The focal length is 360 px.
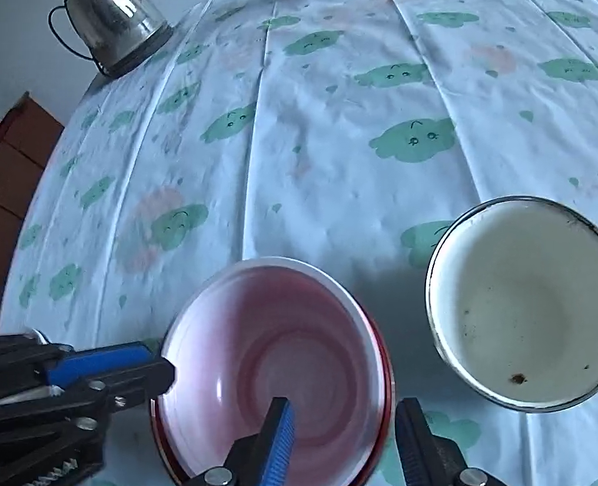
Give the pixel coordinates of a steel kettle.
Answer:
(113, 21)

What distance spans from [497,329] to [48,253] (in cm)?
51.4

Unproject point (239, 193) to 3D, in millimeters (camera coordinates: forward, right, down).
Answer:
(298, -49, -42)

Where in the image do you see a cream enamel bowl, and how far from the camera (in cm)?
(529, 303), 17.4 cm

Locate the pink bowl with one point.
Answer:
(290, 357)

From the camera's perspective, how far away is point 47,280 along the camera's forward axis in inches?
15.00

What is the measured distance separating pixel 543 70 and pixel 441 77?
0.336 ft

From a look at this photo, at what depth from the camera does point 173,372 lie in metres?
0.162

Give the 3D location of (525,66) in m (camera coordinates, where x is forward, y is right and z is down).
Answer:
(0.264, 0.201, -0.181)

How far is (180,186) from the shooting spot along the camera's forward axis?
0.336 metres

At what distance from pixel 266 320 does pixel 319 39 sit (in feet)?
1.144

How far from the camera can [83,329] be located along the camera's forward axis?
12.10 inches

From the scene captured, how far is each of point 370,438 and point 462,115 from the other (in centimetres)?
24.8

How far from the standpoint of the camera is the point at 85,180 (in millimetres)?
450

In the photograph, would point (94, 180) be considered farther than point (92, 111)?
No

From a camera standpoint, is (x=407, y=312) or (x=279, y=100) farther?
(x=279, y=100)

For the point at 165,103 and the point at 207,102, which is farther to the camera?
the point at 165,103

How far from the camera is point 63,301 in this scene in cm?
34.5

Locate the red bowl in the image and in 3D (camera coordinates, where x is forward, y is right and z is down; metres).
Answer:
(385, 385), at (0.126, 0.032, 0.054)

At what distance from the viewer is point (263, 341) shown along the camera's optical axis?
0.197m

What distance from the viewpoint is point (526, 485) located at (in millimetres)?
128
